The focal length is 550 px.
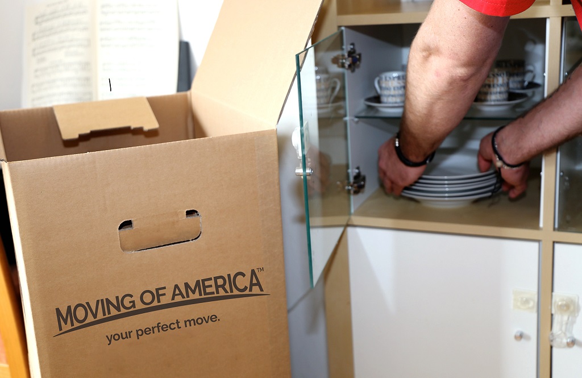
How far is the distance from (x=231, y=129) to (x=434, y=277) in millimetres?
599

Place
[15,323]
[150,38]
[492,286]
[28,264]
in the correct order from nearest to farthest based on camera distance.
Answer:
[28,264]
[15,323]
[492,286]
[150,38]

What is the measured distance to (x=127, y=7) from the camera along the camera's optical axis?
1.53 metres

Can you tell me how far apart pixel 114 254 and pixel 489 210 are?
906 millimetres

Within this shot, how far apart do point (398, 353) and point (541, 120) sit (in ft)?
2.12

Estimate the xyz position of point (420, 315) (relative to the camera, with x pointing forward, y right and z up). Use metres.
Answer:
(1.30, 0.31, -0.30)

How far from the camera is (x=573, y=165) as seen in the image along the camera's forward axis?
112 centimetres

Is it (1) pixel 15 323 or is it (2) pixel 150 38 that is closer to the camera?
(1) pixel 15 323

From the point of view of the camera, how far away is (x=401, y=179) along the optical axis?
1355 millimetres

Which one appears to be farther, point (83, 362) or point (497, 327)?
point (497, 327)

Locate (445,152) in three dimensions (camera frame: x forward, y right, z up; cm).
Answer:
(161, 45, 11)

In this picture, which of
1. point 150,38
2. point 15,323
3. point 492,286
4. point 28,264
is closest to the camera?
point 28,264

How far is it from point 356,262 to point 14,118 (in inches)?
32.5

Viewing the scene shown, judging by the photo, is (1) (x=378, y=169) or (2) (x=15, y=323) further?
(1) (x=378, y=169)

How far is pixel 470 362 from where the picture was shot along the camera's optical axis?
1274mm

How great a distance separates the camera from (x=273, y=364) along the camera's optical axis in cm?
86

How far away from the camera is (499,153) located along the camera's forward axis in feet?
4.00

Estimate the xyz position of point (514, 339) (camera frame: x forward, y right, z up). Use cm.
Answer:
(122, 49, -33)

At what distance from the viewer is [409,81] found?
1078 millimetres

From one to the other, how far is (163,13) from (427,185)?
86 centimetres

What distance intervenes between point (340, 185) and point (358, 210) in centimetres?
16

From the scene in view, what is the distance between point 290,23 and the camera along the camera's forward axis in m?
0.95

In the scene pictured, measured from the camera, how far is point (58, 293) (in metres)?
0.71
